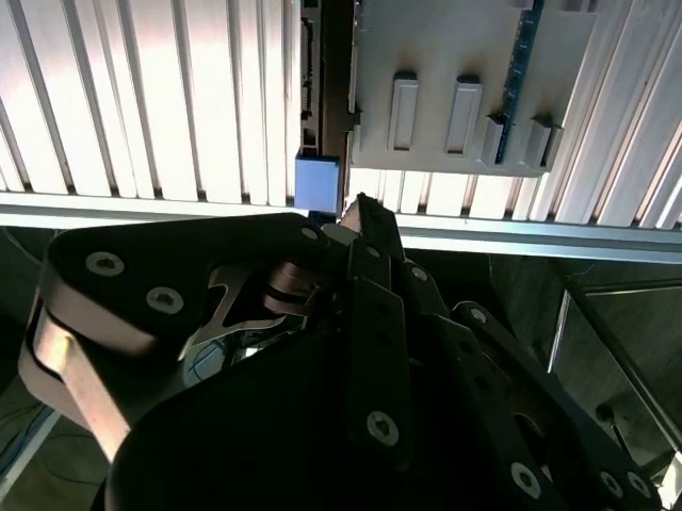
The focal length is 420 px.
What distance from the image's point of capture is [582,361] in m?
1.35

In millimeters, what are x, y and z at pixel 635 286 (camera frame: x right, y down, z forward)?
(796, 92, 1123)

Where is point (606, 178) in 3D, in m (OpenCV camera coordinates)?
(0.228, -0.064, 0.356)

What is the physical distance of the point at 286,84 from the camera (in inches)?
12.80

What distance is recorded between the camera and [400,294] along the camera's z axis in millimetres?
117

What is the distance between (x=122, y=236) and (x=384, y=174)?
0.30 metres

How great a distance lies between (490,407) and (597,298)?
1422mm

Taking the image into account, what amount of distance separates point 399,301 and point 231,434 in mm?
51

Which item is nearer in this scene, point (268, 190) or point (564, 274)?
point (268, 190)

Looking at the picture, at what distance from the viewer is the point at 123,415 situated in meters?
0.07

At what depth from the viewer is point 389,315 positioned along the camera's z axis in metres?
0.09

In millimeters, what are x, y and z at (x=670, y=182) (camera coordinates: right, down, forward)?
(283, -60, 357)

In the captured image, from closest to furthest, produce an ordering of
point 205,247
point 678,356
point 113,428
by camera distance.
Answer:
point 113,428
point 205,247
point 678,356

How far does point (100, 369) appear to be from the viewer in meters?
0.07

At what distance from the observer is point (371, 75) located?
312 mm

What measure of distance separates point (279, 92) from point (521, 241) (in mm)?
253

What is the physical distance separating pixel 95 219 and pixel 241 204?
5.51 inches

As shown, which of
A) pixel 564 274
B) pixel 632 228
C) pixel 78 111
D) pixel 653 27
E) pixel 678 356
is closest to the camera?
pixel 653 27

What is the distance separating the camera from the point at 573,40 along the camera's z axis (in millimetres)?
297

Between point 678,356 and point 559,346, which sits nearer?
point 559,346

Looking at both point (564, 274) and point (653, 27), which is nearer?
point (653, 27)

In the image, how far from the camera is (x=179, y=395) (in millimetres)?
63

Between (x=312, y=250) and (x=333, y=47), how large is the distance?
0.11 m
